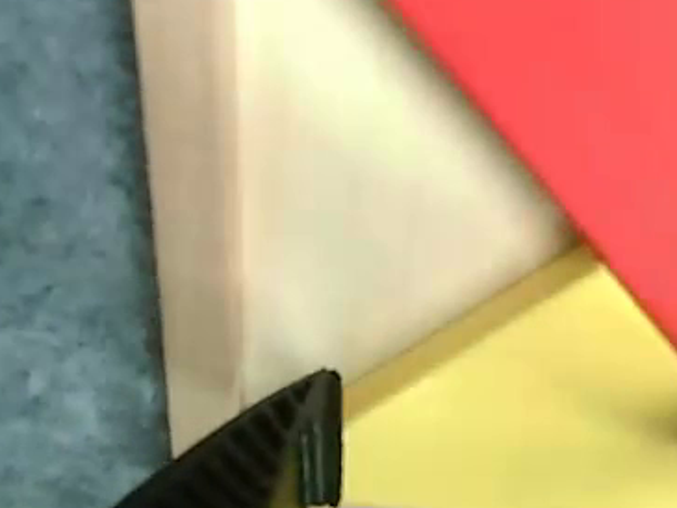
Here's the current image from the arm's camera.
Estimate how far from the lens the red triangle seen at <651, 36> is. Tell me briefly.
The red triangle seen at <651, 36> is at a depth of 9.2 centimeters.

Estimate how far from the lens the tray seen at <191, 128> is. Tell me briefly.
The tray seen at <191, 128> is at a depth of 10.7 centimeters.

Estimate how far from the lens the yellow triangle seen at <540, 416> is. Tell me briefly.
The yellow triangle seen at <540, 416> is at a depth of 11.9 centimeters.

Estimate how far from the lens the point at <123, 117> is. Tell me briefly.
The point at <123, 117> is at a depth of 11.3 centimeters.

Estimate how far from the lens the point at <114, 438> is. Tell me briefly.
The point at <114, 438> is at a depth of 14.2 centimeters.

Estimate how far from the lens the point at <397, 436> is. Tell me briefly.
The point at <397, 436> is at a depth of 12.4 centimeters.

